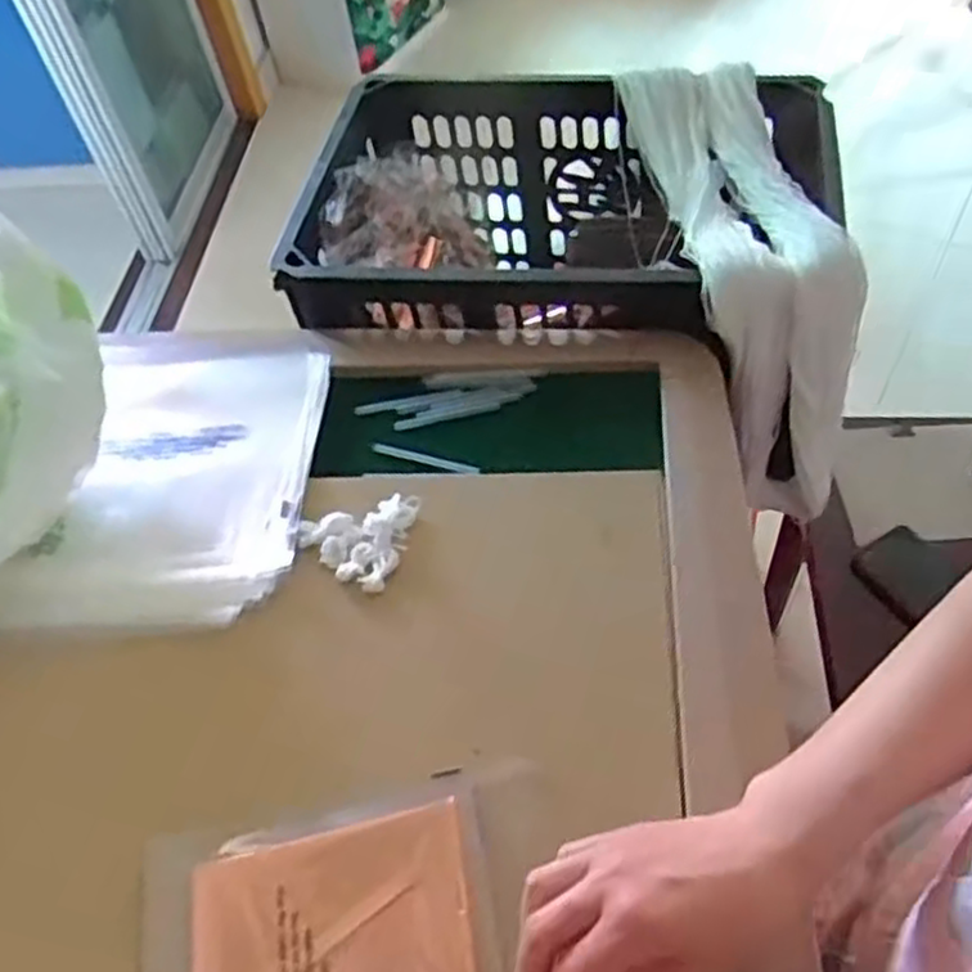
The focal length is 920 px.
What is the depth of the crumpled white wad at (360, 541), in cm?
58.1
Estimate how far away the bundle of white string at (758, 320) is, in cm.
77.9
